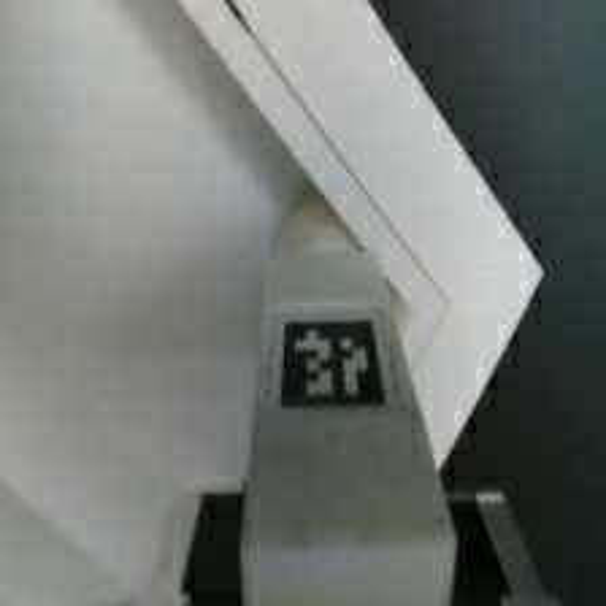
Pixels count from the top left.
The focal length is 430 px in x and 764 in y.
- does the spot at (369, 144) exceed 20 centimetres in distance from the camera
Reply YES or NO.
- NO
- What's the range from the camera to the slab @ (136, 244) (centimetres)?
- roughly 14.5 centimetres
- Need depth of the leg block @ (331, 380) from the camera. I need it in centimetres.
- roughly 8.1 centimetres
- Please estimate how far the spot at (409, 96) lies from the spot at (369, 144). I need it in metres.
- roughly 0.013 metres
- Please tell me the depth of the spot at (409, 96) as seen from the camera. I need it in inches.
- roughly 4.5 inches
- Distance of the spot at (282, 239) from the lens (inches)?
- roughly 5.4 inches
